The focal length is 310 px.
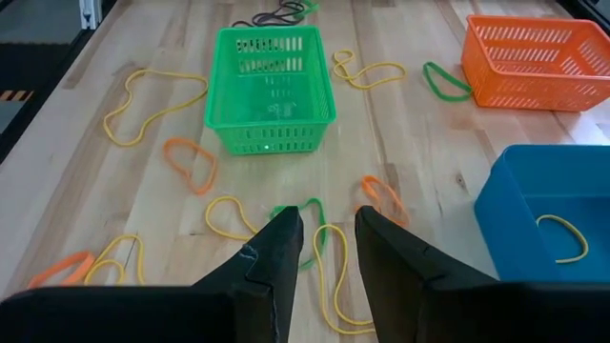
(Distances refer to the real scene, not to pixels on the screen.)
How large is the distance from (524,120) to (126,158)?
431mm

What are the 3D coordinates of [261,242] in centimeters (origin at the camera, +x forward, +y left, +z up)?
(7.6, 1.0, -1.8)

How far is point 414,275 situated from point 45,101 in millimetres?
437

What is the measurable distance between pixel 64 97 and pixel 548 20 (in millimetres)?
579

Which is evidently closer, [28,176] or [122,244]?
[122,244]

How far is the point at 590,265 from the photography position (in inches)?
9.79

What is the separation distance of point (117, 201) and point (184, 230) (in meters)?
0.07

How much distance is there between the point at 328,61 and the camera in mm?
405

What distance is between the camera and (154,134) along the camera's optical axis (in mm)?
324

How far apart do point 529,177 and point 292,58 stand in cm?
27.3

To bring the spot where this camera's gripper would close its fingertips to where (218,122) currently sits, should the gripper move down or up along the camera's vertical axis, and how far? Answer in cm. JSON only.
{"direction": "up", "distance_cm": 6.1}

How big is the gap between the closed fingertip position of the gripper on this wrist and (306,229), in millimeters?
160

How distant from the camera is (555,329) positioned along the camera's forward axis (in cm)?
3.6

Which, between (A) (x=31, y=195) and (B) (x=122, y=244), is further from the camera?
(A) (x=31, y=195)

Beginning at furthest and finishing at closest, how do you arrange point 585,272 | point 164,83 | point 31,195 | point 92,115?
point 164,83
point 92,115
point 31,195
point 585,272

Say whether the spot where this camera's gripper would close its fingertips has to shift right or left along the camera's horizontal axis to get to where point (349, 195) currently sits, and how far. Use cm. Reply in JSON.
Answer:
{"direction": "right", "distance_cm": 3.2}

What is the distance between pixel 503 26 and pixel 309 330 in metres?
0.41

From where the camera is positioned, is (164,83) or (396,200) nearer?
(396,200)

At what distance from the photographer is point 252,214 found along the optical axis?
27.3 centimetres

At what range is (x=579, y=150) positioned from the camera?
243mm

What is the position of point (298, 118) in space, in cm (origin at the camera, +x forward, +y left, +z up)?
(34.1, 0.5, 5.5)

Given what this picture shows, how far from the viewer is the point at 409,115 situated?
1.146ft

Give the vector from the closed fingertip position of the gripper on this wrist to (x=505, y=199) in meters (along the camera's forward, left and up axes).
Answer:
(0.121, -0.141, -0.004)

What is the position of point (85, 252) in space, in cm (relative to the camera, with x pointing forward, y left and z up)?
(24.9, 17.7, -6.7)

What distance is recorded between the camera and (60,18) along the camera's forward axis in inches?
76.75

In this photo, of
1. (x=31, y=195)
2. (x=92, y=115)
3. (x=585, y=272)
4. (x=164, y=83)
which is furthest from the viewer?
(x=164, y=83)

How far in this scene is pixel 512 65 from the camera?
40.4 cm
